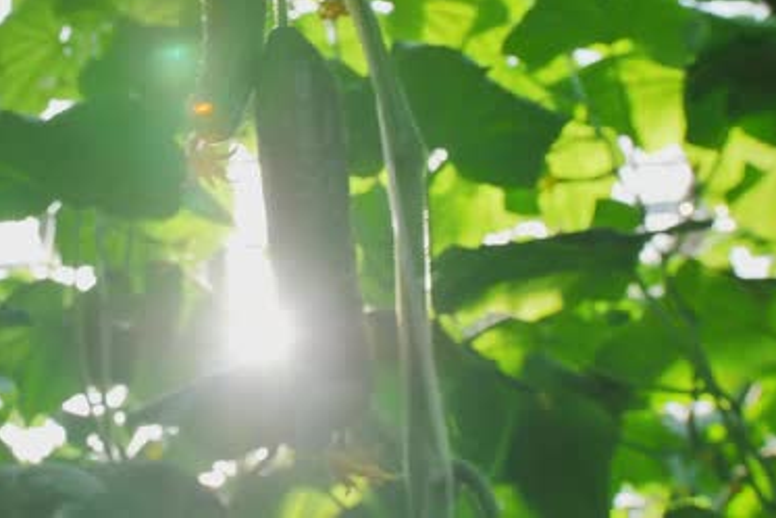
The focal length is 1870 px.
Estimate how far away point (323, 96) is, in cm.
61.9
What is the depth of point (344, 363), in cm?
59.7
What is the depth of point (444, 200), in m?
1.310
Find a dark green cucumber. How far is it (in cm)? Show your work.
Location: (311, 202)
Edges: (286, 28), (335, 373)
Size in pixels = √((335 − 286)² + (373 − 28)²) = 348 px
Real size ≈ 11.5 cm
Depth = focal length × real size / size in pixels = 1870 × 11.5 / 348 = 61.8 cm
